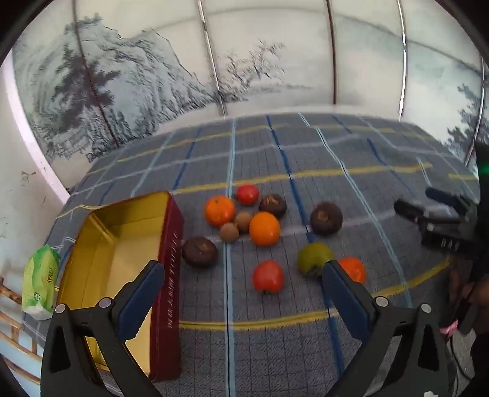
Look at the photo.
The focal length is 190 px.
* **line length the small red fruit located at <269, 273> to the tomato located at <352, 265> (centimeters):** 8.6
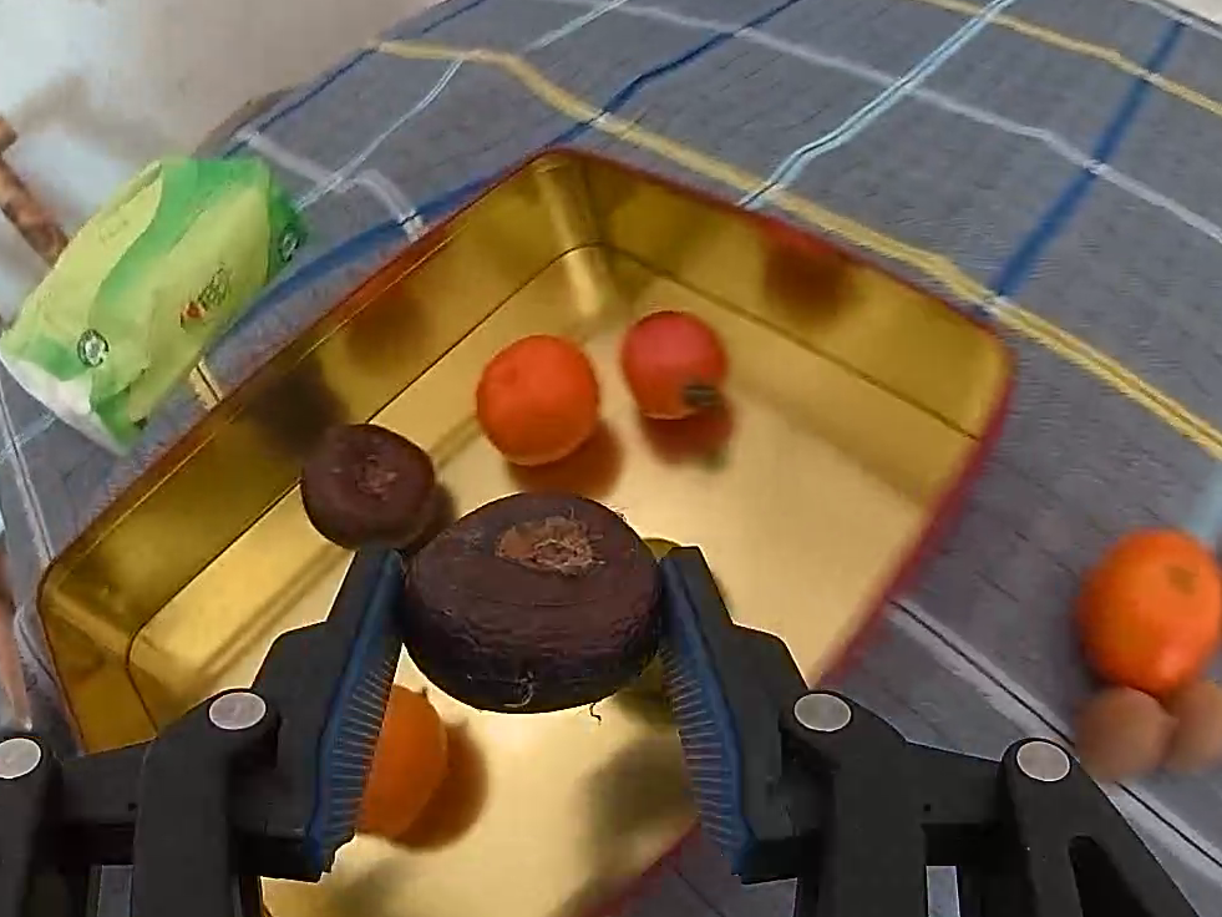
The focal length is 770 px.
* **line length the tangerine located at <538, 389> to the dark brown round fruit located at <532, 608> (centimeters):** 11.8
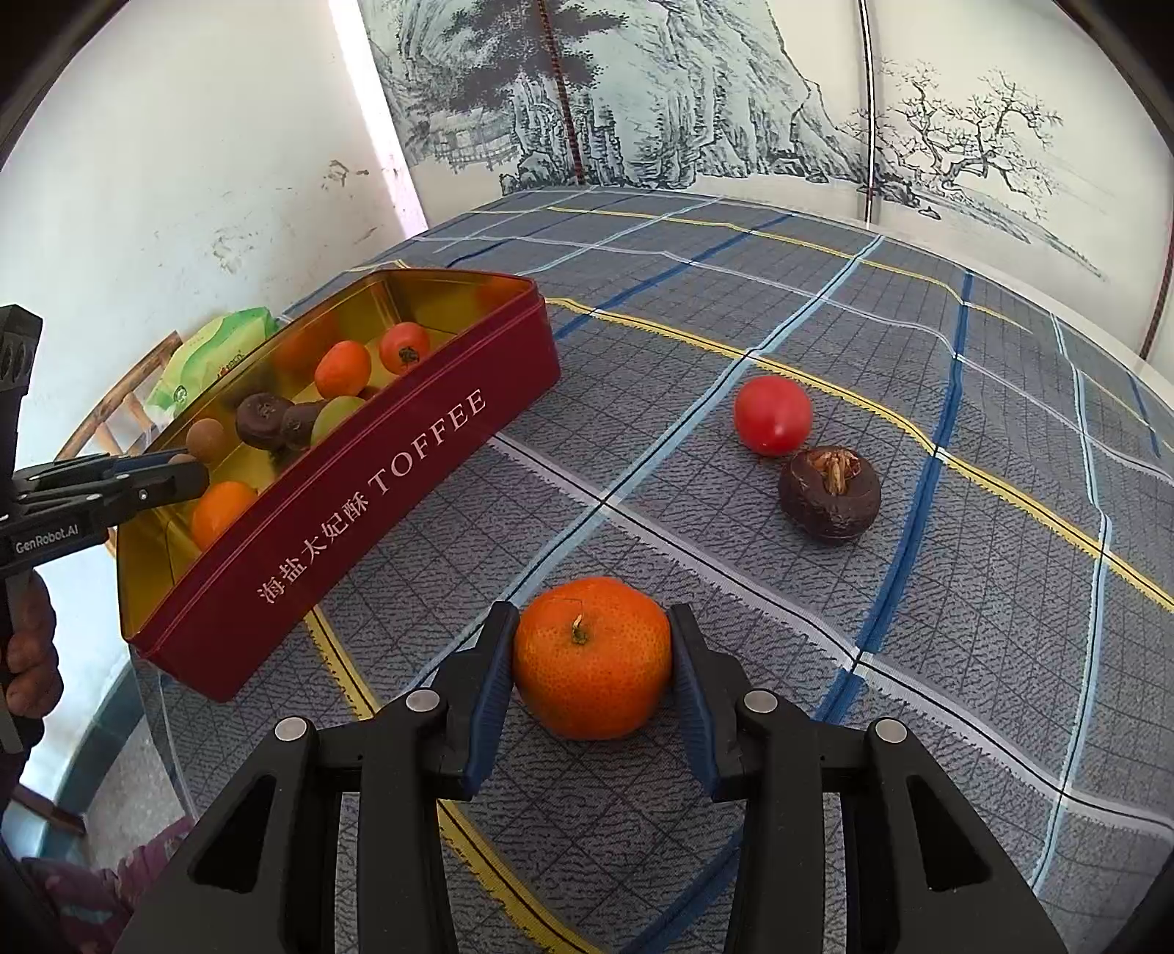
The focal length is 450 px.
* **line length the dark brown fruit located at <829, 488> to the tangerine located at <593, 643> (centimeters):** 8.8
